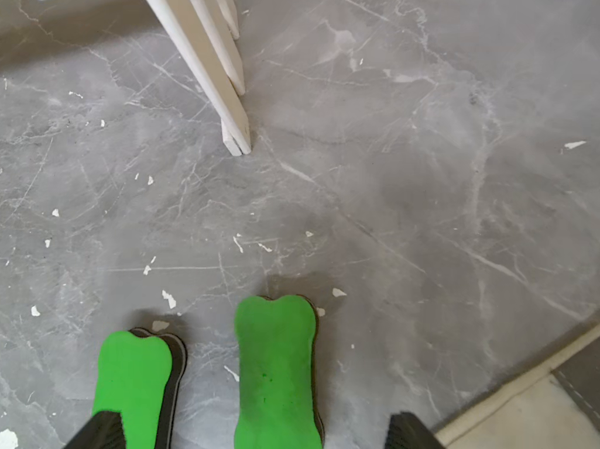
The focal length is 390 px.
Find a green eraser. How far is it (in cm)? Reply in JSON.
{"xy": [280, 441], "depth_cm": 17.1}
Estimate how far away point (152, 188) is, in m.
0.237
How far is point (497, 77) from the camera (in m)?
0.206
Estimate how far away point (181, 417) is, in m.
0.202
